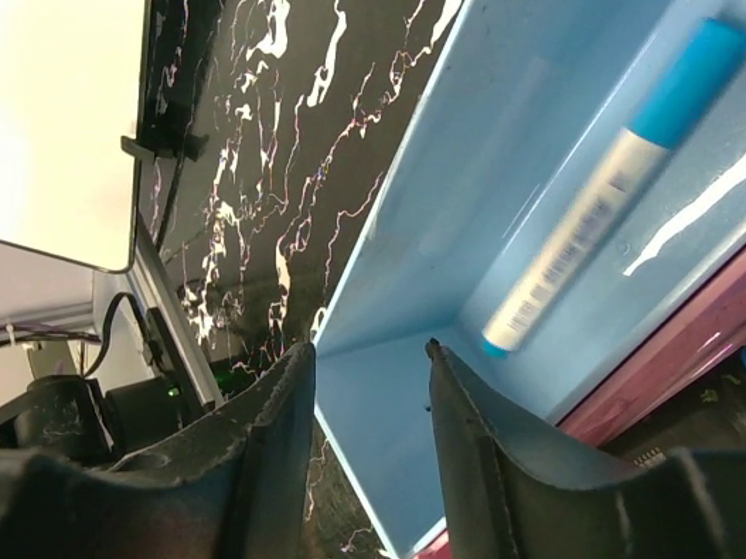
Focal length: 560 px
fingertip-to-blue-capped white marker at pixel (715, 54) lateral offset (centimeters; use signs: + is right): +8.5
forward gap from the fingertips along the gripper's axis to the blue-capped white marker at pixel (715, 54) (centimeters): 4.8
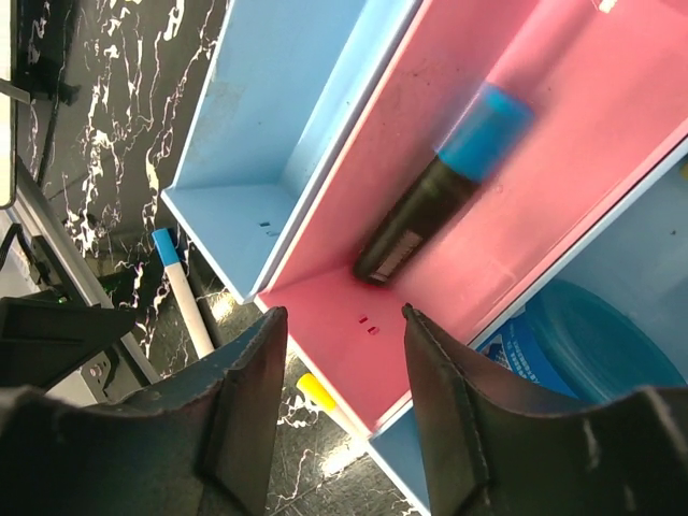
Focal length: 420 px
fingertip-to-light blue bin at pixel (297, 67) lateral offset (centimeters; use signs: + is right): -2.2
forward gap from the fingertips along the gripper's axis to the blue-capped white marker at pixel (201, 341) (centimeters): 9.0
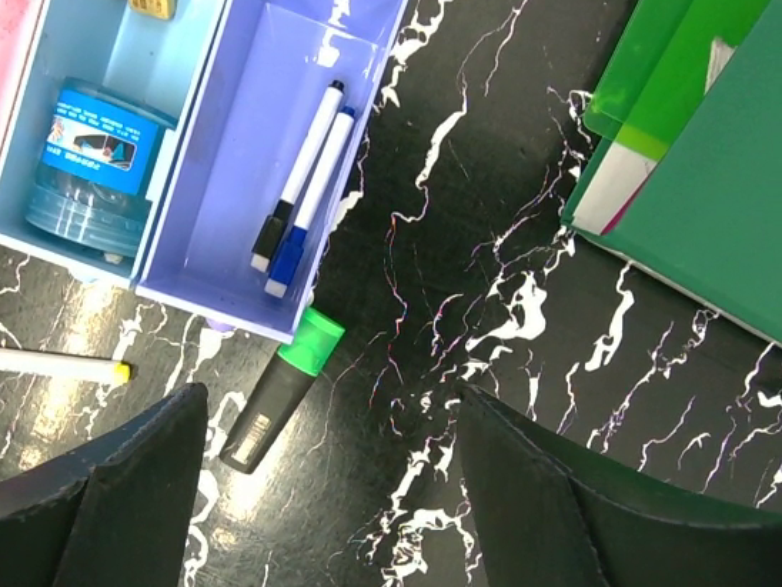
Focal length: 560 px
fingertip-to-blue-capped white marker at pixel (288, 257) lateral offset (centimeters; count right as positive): -2.3
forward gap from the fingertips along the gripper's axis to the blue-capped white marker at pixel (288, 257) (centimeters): 14.7
